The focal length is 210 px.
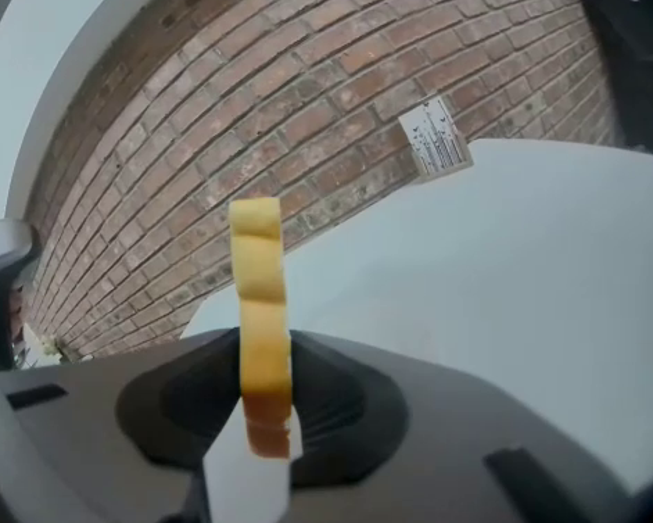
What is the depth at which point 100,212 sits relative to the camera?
0.362 meters

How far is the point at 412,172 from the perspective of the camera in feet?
1.368

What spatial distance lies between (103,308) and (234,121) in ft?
2.722

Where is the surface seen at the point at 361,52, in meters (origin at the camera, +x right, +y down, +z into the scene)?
(0.092, -0.393, 0.295)

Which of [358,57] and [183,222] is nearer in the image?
[358,57]

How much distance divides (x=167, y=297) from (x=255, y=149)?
1.624ft

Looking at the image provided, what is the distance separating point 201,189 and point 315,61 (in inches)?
14.03

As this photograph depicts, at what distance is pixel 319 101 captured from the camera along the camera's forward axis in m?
0.334

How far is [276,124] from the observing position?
0.344 m

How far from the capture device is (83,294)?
0.481 meters

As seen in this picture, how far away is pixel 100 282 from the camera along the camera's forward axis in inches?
18.20

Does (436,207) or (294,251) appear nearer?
(436,207)

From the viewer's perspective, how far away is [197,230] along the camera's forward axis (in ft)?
1.397

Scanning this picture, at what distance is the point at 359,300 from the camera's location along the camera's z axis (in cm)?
26.2

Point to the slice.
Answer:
(261, 292)

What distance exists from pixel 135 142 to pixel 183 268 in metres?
0.344

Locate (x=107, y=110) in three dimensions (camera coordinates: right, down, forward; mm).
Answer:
(-510, -357, 246)
